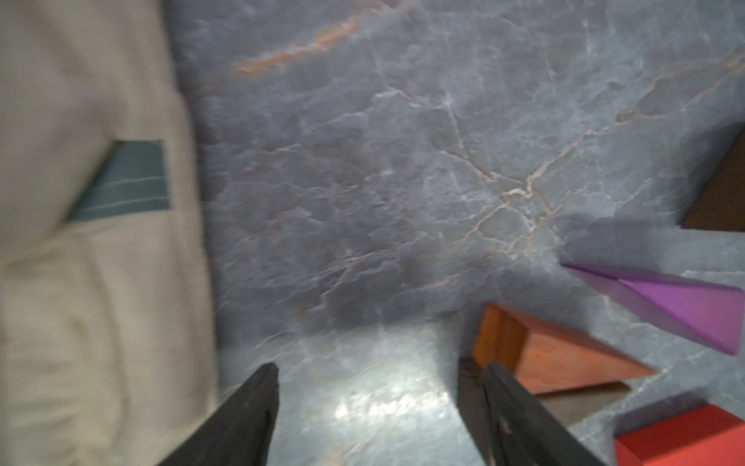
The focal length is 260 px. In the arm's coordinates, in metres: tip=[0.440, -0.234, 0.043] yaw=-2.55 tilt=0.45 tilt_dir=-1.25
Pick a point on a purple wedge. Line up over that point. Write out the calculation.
Purple wedge: at (678, 307)
Going straight down, the gripper lands at: (369, 345)
Error right in the image ≈ 0.118 m
Error up in the image ≈ 0.021 m
Image right, in the arm's axes = (cos(yaw), sin(yaw)) = (cos(-2.55), sin(-2.55)) = (-0.830, -0.558)
Image up, in the arm's axes = (-sin(yaw), cos(yaw)) = (0.558, -0.830)
Move = error right * image right + error up * image up = 0.118 * (-0.830, -0.558) + 0.021 * (0.558, -0.830) = (-0.086, -0.083) m
Goal = tip + move = (0.440, -0.234) + (-0.086, -0.083) = (0.354, -0.317) m
Length of the move = sqrt((-0.086)^2 + (-0.083)^2) = 0.120 m
Lined up before the move (within 0.02 m)? 0.120 >= 0.02, so no
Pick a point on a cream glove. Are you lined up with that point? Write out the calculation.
Cream glove: at (80, 241)
Going straight down, the gripper lands at: (369, 345)
Error right in the image ≈ -0.103 m
Error up in the image ≈ 0.048 m
Image right, in the arm's axes = (cos(yaw), sin(yaw)) = (cos(-2.55), sin(-2.55)) = (-0.830, -0.558)
Image up, in the arm's axes = (-sin(yaw), cos(yaw)) = (0.558, -0.830)
Move = error right * image right + error up * image up = -0.103 * (-0.830, -0.558) + 0.048 * (0.558, -0.830) = (0.112, 0.018) m
Goal = tip + move = (0.440, -0.234) + (0.112, 0.018) = (0.552, -0.216) m
Length of the move = sqrt(0.112^2 + 0.018^2) = 0.113 m
Lined up (within 0.02 m)? 0.113 >= 0.02, so no
